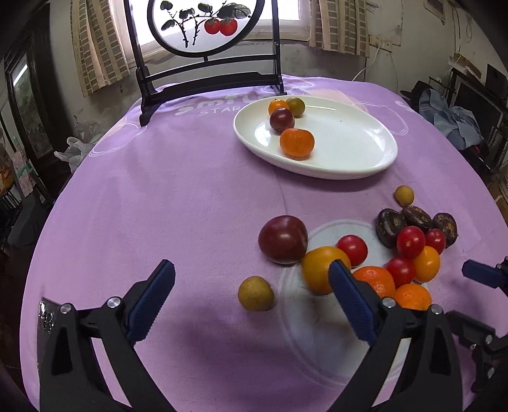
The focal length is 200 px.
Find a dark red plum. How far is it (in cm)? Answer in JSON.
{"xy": [283, 239], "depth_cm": 14.5}
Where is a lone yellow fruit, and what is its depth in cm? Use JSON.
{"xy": [404, 195], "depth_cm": 18.4}
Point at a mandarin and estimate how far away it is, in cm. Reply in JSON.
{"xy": [297, 142], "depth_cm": 22.2}
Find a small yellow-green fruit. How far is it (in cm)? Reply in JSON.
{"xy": [255, 292], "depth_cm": 13.0}
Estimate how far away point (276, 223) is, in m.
0.15
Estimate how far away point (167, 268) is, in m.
0.10
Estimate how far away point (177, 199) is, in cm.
22.2
